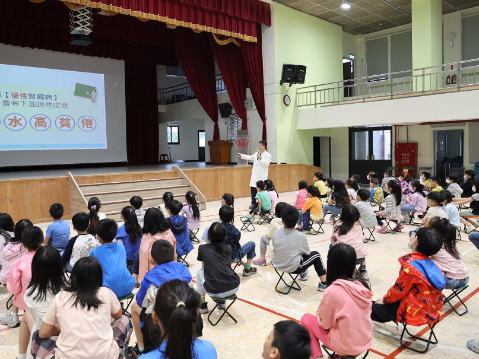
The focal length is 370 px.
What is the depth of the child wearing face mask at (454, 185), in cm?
615.6
